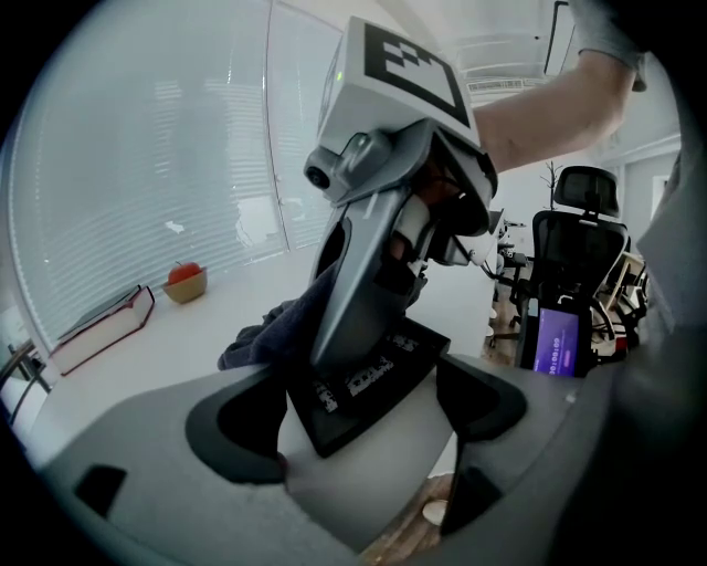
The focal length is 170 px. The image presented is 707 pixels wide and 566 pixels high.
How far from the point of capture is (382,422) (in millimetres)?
80

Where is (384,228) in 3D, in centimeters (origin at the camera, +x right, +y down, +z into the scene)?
(1.3, -2.5, 7.5)

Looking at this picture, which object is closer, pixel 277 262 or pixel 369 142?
pixel 369 142

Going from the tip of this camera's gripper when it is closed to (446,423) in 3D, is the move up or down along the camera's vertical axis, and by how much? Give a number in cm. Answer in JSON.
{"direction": "down", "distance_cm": 3.0}

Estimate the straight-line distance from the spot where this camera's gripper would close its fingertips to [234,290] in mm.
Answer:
335

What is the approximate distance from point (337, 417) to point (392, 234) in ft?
0.334

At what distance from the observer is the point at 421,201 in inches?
3.19

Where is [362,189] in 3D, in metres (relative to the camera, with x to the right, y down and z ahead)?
(0.003, -0.056, 0.095)

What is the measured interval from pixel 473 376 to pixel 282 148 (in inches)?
33.20

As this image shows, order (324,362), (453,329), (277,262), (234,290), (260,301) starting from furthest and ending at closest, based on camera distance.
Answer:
(277,262), (234,290), (260,301), (453,329), (324,362)

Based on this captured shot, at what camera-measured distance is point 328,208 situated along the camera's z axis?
774mm

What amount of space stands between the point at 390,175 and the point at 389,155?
14 millimetres

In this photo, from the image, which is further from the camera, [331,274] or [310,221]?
[310,221]

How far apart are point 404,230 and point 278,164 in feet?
2.416

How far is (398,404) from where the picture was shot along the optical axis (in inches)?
3.54

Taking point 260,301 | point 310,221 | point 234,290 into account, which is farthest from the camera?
point 310,221

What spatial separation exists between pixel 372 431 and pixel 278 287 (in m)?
0.276

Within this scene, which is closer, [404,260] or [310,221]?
[404,260]

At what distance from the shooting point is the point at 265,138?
0.487 m

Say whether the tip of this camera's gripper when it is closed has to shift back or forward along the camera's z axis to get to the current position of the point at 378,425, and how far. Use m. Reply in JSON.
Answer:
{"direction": "back", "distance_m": 0.030}

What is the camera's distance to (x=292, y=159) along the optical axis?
588 mm

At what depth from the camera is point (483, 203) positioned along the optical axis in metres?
0.074

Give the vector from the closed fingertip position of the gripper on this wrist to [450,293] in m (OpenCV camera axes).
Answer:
(0.118, -0.036, 0.100)

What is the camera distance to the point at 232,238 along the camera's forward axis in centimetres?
50.6

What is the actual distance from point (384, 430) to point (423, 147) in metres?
0.145

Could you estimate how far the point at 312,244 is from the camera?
2.391ft

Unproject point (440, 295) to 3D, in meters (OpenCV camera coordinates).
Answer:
(0.109, 0.020, 0.208)
